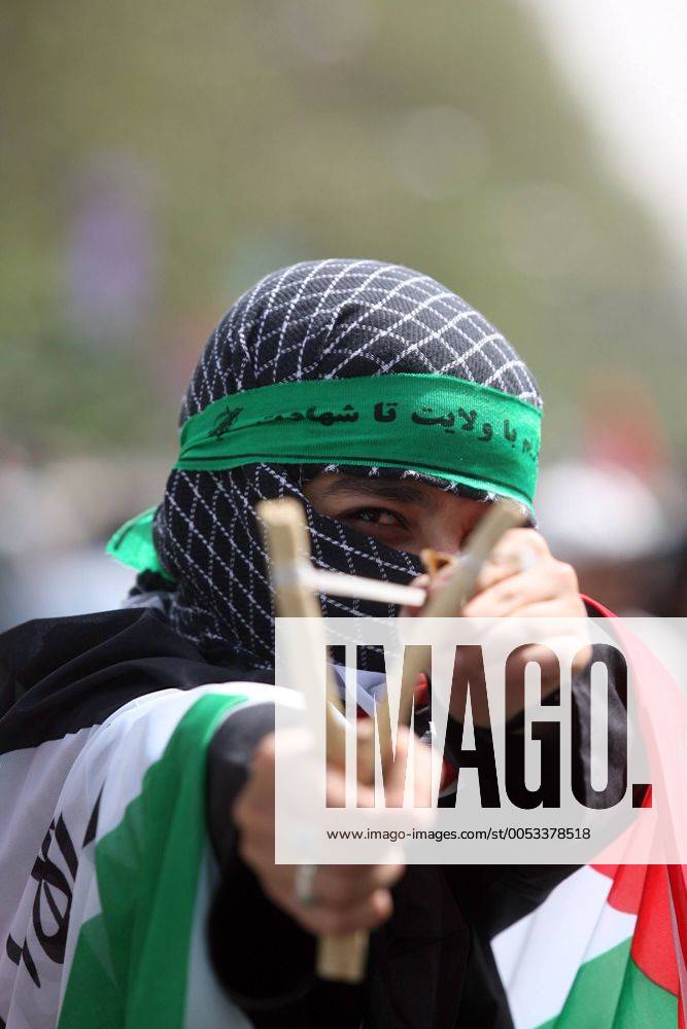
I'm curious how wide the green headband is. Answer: 4.8 centimetres.
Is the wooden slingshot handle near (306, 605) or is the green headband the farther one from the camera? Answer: The green headband.
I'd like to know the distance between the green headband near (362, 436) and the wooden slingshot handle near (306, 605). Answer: 29.5 centimetres.
